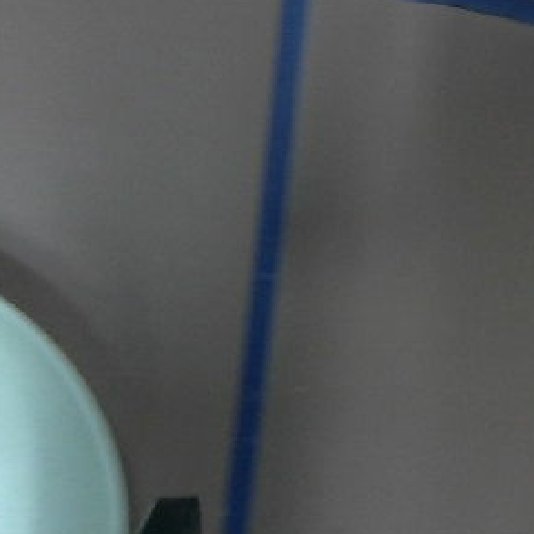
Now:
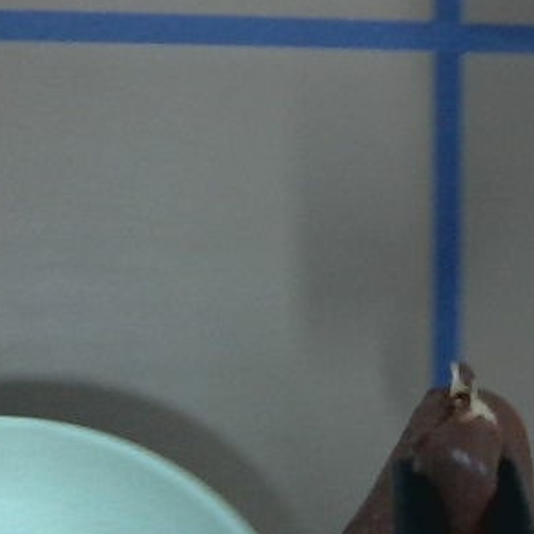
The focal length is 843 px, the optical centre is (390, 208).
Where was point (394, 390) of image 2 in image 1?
[214, 266]
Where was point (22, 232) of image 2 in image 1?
out of view
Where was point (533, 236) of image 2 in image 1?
[353, 150]
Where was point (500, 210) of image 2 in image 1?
[327, 123]
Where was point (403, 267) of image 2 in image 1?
[236, 161]
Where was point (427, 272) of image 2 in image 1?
[256, 168]
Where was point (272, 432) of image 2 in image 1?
[102, 287]
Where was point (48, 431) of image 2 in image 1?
out of view
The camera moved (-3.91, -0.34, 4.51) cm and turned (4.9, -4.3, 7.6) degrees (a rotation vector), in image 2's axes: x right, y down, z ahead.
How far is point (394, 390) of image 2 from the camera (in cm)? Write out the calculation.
In image 1: (214, 266)
Lens distortion: small
Corrected for the turn = (214, 266) rotated by (-4.9, 4.3, -7.6) degrees = (291, 356)
Disparity in x = 291 − 394 = -103 px
Pixels from centre = 291 − 390 = -99 px
Depth = (focal length × move right − pixels from centre × move ahead) ÷ disparity = (843 × (-3.91) − (-99) × 4.51) ÷ (-103) = (-3296.13 − (-446.49)) ÷ (-103) = -2849.64 ÷ (-103) = 27.7 cm
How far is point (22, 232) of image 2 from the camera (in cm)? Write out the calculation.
In image 1: out of view, so can't triangulate
Depth ≈ 26.5 cm
